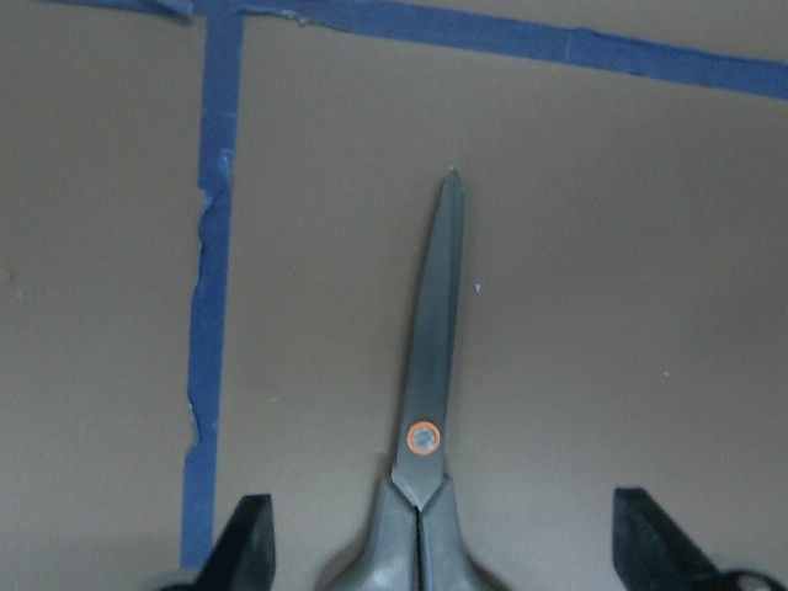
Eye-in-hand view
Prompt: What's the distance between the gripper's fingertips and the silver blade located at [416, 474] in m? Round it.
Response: 0.02

